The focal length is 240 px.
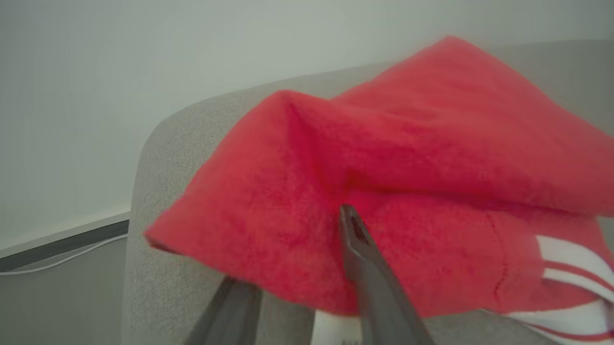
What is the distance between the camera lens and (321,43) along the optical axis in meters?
0.457

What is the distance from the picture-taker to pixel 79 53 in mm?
337

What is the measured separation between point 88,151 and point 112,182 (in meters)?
0.087

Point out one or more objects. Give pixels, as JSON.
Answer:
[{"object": "cloth", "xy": [407, 157]}]

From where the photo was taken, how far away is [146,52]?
1.209ft

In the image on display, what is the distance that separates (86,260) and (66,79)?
1.277 feet

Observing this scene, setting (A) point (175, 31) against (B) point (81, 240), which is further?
(B) point (81, 240)

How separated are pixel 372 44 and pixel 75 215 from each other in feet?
2.499

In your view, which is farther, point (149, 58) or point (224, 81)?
point (224, 81)

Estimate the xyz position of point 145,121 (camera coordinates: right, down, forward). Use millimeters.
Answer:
(-306, -132, 445)

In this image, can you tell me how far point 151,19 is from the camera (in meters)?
0.341

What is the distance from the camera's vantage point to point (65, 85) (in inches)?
14.03

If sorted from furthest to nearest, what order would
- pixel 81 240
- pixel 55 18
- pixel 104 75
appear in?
pixel 81 240
pixel 104 75
pixel 55 18

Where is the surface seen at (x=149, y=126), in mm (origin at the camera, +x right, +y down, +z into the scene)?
(-304, -125, 454)

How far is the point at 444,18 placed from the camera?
456mm

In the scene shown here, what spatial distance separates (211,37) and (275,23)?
11.0cm

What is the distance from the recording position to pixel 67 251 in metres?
0.531

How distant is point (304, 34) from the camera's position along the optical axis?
43.4 cm
